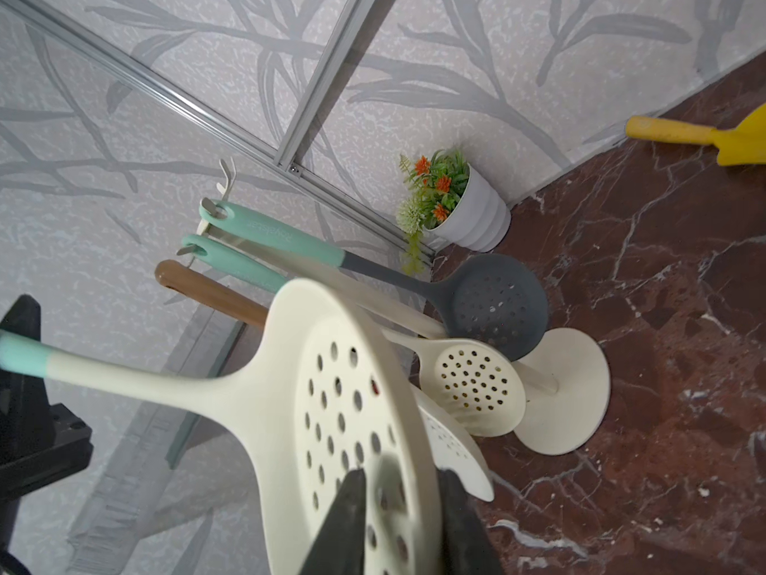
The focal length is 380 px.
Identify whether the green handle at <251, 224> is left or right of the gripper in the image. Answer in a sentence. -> Relative to the gripper, the green handle at <251, 224> is on the left.
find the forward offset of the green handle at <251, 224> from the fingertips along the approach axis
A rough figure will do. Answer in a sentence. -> The forward distance from the fingertips along the gripper's axis to the green handle at <251, 224> is 20 cm.
